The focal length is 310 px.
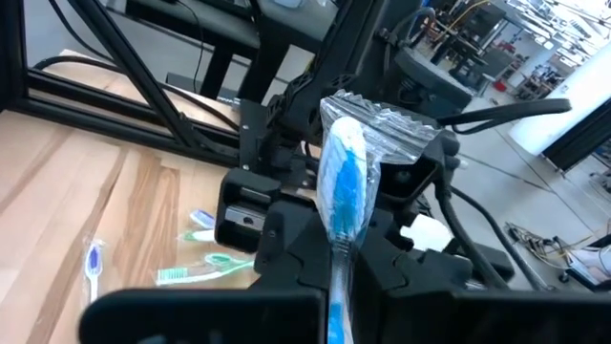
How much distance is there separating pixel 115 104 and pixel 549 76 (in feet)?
20.252

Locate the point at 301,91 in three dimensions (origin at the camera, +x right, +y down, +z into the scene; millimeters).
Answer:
(-5, -112, 422)

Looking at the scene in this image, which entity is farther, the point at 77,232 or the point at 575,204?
the point at 575,204

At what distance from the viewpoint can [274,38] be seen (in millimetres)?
783

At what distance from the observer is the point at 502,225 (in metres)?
3.007

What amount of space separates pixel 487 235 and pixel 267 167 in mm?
2861

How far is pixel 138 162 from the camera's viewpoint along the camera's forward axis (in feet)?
1.398

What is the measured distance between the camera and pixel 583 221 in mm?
3894

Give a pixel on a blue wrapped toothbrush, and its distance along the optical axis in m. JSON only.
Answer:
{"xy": [340, 206], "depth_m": 0.085}

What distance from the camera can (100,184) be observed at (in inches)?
14.81

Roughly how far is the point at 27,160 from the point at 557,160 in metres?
6.547

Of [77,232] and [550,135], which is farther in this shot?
[550,135]

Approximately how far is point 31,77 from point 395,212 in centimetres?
49.7

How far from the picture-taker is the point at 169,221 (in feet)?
1.266

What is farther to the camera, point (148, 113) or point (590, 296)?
point (148, 113)

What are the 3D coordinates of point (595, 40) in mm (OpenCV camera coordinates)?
(4206, -1922, 4473)

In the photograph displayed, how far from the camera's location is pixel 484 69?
4729mm

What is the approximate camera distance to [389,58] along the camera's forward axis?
311 millimetres
